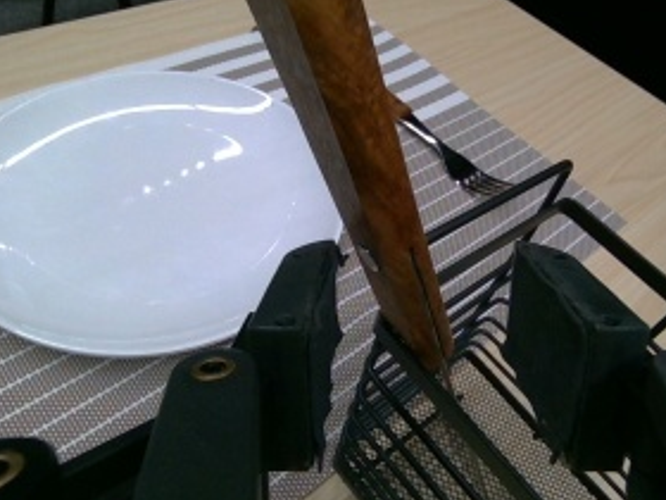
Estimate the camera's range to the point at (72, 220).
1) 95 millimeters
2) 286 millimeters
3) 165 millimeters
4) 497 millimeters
2)
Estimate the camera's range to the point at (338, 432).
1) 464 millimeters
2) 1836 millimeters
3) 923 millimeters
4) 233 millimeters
4)
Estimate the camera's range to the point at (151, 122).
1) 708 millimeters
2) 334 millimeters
2)
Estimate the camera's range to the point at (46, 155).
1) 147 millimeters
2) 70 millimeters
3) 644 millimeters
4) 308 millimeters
4)
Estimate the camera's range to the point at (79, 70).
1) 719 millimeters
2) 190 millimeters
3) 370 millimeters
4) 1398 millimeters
3)
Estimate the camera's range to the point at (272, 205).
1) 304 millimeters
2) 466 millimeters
1)
